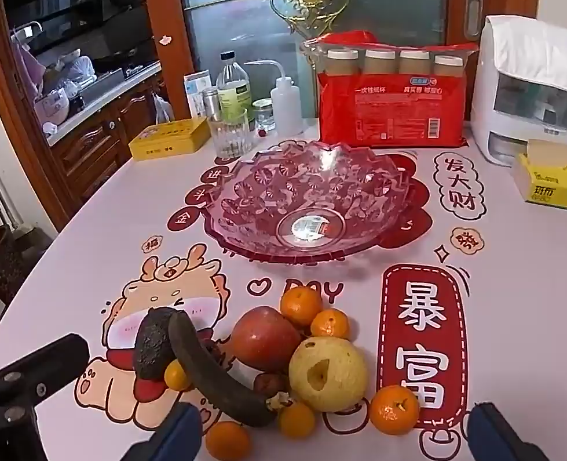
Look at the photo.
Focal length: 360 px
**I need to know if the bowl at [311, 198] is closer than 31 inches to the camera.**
Yes

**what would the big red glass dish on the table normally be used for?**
holding or serving fruit or snacks

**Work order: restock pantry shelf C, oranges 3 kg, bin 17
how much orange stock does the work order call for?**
3 kg

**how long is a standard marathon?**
about 42.2 km

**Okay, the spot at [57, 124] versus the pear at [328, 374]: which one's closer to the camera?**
The pear at [328, 374]

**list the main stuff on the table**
fruit, red glass bowl, bottles, drinking glass, red plastic-wrapped pack, yellow boxes

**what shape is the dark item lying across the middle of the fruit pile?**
It's long and slightly curved, like a banana.

